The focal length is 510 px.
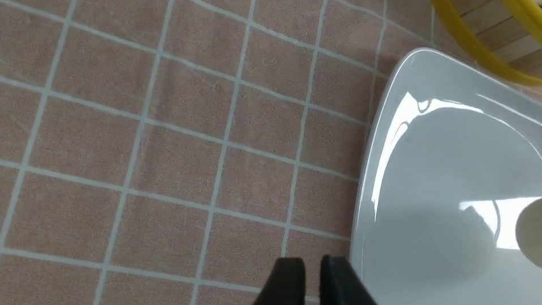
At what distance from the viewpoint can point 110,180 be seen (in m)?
0.261

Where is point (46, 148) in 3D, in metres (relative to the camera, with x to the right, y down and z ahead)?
(-0.107, -0.002, 0.251)

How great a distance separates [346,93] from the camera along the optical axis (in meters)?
0.340

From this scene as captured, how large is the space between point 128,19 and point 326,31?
12.9 cm

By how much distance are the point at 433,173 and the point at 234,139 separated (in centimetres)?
14.9

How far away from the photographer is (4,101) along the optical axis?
0.247m

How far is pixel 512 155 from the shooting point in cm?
39.9

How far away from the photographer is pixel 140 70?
27.9cm

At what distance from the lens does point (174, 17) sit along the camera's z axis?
295mm

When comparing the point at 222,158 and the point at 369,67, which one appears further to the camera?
the point at 369,67

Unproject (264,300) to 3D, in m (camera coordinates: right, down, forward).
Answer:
(-0.001, 0.027, 0.094)

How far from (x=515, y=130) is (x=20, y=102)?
35.1cm

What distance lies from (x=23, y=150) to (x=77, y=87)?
0.131 feet

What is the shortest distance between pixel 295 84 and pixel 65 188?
148 millimetres

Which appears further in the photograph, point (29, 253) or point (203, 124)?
point (203, 124)

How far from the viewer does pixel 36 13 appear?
261mm

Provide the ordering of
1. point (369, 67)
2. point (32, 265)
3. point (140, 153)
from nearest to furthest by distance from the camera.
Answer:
point (32, 265)
point (140, 153)
point (369, 67)

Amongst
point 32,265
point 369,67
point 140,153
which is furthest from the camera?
point 369,67

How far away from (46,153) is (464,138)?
0.282 metres

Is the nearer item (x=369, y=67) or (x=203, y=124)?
(x=203, y=124)

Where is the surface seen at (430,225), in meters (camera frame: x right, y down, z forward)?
(0.109, 0.050, 0.347)

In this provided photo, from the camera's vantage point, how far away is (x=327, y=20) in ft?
1.132

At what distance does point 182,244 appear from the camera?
271mm
